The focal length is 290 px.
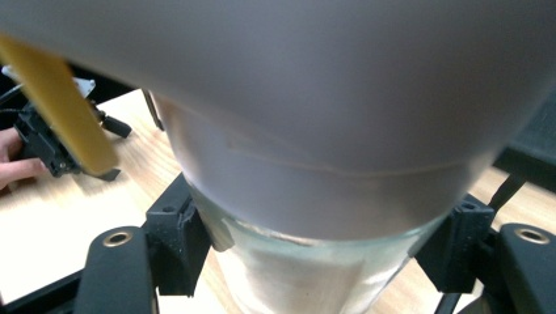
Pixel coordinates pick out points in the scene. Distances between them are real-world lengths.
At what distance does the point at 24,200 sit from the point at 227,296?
30.5 cm

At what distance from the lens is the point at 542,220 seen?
340mm

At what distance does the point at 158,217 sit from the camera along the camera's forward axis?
6.7 cm

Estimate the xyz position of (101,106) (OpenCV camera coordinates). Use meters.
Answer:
(-0.329, -0.095, 0.530)

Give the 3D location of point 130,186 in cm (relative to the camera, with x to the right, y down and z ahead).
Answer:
(-20.2, 4.0, 38.9)

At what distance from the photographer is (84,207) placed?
0.363 meters

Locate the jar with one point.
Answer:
[308, 131]

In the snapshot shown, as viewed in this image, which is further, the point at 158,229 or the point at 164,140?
the point at 164,140

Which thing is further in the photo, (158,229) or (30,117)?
(30,117)

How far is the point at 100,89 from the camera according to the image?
0.555 metres

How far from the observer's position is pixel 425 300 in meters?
0.277

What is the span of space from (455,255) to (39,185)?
0.489m

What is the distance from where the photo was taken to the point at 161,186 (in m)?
0.389

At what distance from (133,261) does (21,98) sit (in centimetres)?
45.2

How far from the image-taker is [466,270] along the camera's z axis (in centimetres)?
7.4

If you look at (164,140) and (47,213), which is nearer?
(47,213)

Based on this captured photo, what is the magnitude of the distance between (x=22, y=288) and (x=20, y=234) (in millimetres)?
76

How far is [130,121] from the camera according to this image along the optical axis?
1.629ft
